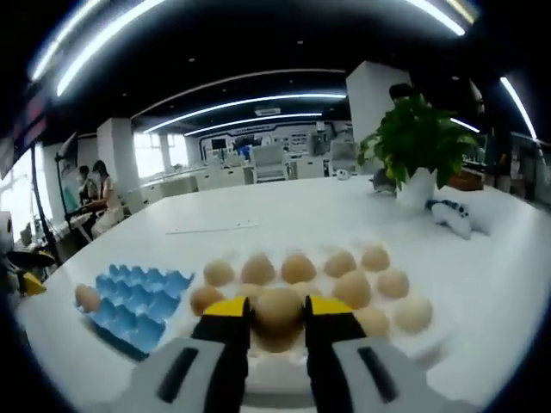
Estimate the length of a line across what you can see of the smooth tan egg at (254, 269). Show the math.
Real size: about 4.0 cm
Edges: (242, 269), (274, 269)
Size in the image = 274 - 242 = 32 px
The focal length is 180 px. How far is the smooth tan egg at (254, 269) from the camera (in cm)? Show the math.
Depth = focal length * real size / size in the image = 180 * 4.0 / 32 = 22.5 cm
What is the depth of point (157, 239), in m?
0.429
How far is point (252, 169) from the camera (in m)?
2.552
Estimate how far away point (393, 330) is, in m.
0.104
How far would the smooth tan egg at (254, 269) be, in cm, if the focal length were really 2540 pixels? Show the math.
Depth = focal length * real size / size in the image = 2540 * 4.0 / 32 = 317.5 cm
